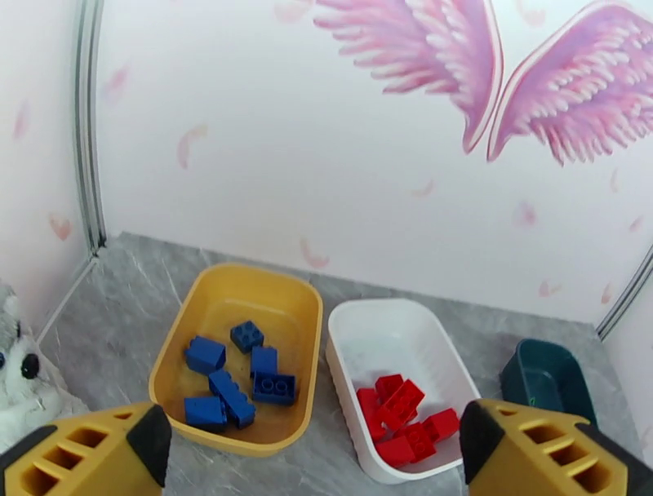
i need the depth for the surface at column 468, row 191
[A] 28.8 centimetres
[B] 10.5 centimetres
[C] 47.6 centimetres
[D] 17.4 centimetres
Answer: C
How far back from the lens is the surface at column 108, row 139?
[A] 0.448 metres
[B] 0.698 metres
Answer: A
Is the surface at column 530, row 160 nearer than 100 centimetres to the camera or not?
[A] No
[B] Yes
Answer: B
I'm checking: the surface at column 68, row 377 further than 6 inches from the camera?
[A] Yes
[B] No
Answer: A
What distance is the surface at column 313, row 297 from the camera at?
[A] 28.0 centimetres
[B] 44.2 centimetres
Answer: B
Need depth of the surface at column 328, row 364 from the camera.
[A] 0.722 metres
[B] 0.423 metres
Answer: B
